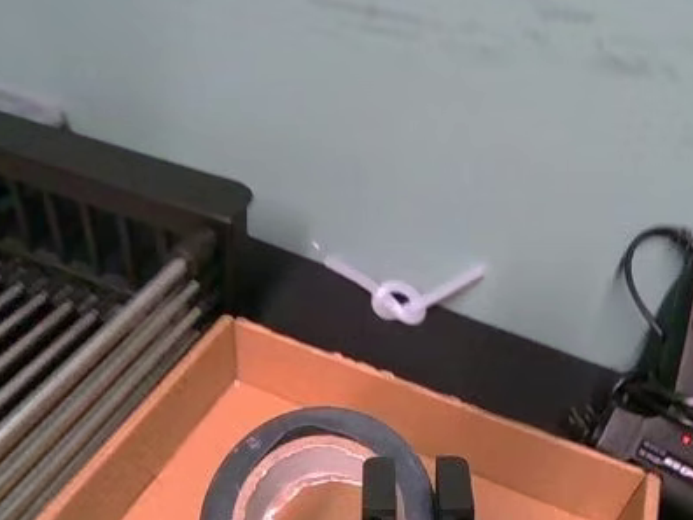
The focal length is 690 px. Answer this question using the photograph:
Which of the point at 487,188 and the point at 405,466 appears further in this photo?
the point at 487,188

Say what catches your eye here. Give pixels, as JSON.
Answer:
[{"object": "white zip tie", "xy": [401, 295]}]

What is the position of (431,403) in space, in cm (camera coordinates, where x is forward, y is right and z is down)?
(29.7, 3.7, 6.2)

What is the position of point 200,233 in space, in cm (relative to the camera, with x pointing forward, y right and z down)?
(30.6, -6.3, -1.1)

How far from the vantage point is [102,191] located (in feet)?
1.084

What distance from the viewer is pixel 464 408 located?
29.1cm

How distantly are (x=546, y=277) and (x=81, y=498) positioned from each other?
238mm

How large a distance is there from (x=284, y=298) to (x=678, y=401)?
21.9cm

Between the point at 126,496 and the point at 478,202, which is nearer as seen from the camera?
the point at 126,496

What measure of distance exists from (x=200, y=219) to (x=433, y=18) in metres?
0.139

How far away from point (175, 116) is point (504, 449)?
0.276 m

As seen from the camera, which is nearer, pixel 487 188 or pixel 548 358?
pixel 487 188

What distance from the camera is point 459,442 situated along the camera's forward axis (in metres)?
0.301

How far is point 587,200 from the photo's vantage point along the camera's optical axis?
321 mm

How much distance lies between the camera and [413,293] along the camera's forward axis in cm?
39.3

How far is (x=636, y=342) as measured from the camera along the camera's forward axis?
0.350m

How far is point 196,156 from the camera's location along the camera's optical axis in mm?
437

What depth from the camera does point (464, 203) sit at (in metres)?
0.357
